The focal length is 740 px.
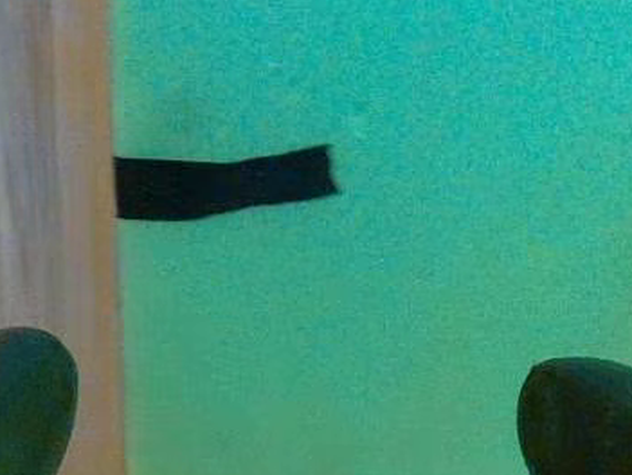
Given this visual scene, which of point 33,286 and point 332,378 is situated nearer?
point 332,378

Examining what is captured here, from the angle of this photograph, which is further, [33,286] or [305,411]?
[33,286]

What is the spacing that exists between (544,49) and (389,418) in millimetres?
127

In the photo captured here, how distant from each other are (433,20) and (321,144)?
46 mm

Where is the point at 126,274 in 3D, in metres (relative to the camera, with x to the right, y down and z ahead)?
(-0.059, 0.011, 0.223)

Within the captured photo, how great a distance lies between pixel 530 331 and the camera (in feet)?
0.83

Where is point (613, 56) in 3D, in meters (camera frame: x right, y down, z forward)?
(0.086, -0.052, 0.230)

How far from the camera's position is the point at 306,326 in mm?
238

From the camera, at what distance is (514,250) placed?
0.24 meters

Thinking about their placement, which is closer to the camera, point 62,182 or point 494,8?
point 494,8

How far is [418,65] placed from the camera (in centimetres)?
22.1

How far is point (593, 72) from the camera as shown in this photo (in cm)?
23.0

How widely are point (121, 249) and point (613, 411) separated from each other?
166 mm

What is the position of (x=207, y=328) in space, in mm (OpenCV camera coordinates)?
(-35, 29, 232)

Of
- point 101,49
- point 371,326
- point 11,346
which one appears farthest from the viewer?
point 371,326

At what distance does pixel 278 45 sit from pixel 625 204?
12.1 cm

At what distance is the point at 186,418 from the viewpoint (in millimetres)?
240

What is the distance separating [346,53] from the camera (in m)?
0.22

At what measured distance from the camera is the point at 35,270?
419 mm

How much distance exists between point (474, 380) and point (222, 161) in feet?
0.38

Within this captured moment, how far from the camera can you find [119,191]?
0.21m

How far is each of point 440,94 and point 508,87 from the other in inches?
0.81

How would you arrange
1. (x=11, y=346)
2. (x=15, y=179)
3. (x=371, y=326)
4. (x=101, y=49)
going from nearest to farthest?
(x=11, y=346) → (x=101, y=49) → (x=371, y=326) → (x=15, y=179)
